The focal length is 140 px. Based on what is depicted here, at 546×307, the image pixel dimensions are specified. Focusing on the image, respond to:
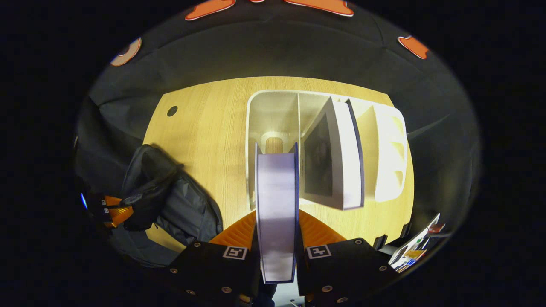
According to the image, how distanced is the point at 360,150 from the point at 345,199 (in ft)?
0.224

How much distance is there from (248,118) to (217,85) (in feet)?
1.262

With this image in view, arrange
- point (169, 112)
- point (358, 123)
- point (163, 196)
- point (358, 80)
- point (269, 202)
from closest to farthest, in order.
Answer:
1. point (269, 202)
2. point (358, 123)
3. point (163, 196)
4. point (358, 80)
5. point (169, 112)

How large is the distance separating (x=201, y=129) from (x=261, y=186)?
15.57 inches

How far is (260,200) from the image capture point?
109 mm

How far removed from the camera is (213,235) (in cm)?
31.9

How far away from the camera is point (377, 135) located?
0.216 meters

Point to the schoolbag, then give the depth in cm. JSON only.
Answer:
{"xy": [184, 209], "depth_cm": 32.6}

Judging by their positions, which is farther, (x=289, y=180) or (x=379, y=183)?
(x=379, y=183)

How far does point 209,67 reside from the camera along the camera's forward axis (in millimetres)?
341

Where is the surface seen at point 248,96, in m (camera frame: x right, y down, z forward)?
(-0.088, -0.242, 0.430)

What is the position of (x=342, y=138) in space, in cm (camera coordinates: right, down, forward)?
(8.1, -2.5, 14.4)

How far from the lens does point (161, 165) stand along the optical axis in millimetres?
318

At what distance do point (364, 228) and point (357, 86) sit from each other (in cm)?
63.7

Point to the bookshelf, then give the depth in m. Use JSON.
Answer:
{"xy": [273, 111], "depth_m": 0.281}

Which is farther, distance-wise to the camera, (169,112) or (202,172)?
(169,112)

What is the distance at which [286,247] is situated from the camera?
0.092 metres

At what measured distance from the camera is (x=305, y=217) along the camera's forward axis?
11.8cm

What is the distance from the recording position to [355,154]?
140 millimetres
